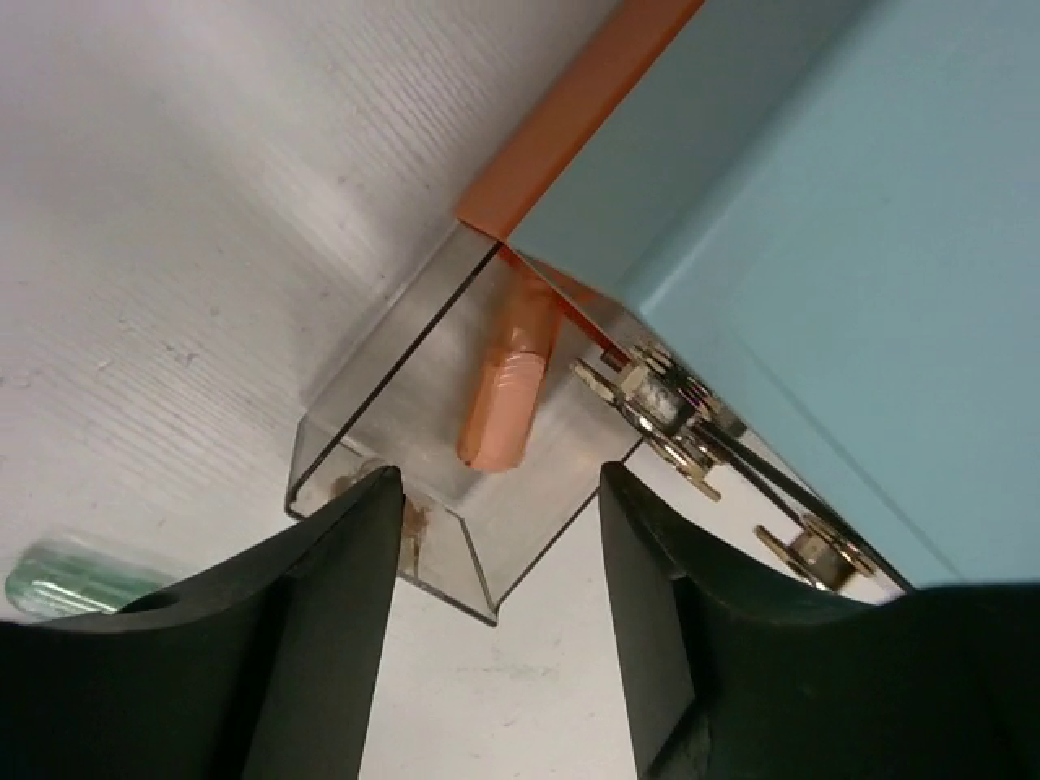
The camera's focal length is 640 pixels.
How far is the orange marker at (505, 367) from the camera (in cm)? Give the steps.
True size ≈ 2.5 cm
Edge pixels: (482, 360), (545, 379)
Size in the image = sqrt((545 - 482)^2 + (379 - 360)^2) = 66 px
Depth = focal length * true size / size in the image = 640 * 2.5 / 66 = 24.2 cm
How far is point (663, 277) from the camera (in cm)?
10.0
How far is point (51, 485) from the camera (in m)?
0.223
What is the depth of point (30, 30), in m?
0.179
